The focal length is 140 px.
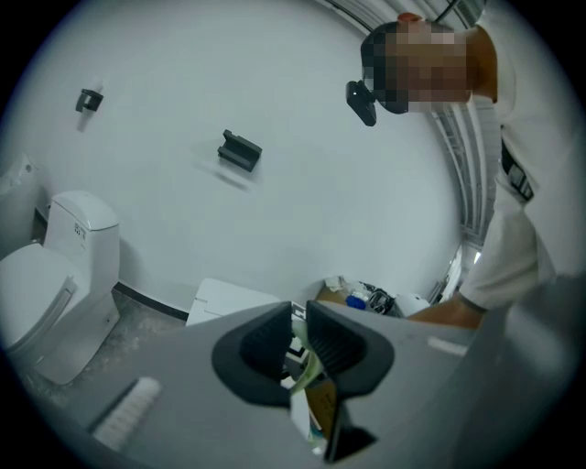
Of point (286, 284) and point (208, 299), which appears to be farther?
point (286, 284)

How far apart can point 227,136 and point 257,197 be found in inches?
11.74

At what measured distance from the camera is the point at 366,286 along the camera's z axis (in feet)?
3.203

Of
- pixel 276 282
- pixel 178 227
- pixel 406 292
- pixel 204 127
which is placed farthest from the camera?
pixel 406 292

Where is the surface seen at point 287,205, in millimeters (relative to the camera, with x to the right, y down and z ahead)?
(-47, -144, 688)

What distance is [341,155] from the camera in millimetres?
681

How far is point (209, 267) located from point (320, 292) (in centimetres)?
74.4

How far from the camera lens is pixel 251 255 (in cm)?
71.6

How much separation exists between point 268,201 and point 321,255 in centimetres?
44.9

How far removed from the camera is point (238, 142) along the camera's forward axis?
1.549 feet

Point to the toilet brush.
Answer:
[312, 374]

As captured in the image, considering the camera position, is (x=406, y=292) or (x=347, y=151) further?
(x=406, y=292)

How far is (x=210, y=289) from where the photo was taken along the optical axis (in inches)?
20.36

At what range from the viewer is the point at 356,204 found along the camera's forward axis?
0.798m

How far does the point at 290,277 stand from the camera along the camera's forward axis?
831 mm

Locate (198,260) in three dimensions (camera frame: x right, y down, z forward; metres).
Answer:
(-0.525, 0.143, 0.641)

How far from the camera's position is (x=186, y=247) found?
1.979ft

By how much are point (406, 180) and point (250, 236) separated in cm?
118.2
